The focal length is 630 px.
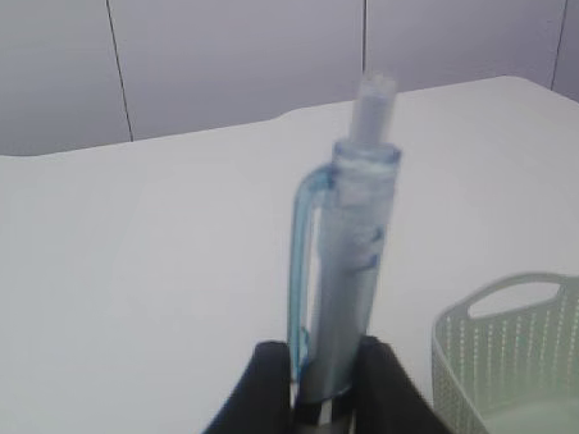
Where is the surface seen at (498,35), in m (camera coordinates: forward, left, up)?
(1.091, -0.363, 0.315)

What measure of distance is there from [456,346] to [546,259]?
22.5cm

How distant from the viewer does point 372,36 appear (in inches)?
39.92

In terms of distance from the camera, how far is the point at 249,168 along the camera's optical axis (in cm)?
75.5

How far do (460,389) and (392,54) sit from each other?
31.97 inches

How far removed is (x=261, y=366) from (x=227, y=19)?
2.895 feet

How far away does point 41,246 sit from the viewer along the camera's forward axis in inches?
24.26

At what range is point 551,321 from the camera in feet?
1.336

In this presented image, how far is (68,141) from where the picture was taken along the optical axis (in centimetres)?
93.9

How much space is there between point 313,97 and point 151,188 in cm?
40.5

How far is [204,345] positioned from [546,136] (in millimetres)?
551

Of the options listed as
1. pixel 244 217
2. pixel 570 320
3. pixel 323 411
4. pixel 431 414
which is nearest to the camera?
pixel 431 414

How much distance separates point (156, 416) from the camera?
1.392ft

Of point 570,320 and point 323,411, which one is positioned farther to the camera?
point 570,320

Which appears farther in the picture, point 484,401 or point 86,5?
point 86,5

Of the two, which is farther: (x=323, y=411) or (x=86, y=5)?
(x=86, y=5)

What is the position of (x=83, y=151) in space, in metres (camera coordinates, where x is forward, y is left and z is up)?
(0.810, 0.259, 0.082)

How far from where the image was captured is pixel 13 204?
0.693 m

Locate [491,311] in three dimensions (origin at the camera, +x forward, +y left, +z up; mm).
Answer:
(501, -162, -76)

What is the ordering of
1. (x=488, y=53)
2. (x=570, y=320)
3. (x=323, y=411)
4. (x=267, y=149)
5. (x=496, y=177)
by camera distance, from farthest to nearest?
(x=488, y=53) → (x=267, y=149) → (x=496, y=177) → (x=570, y=320) → (x=323, y=411)

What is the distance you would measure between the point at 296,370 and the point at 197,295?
43.5cm

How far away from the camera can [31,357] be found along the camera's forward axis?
48.0 centimetres

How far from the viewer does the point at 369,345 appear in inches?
4.56
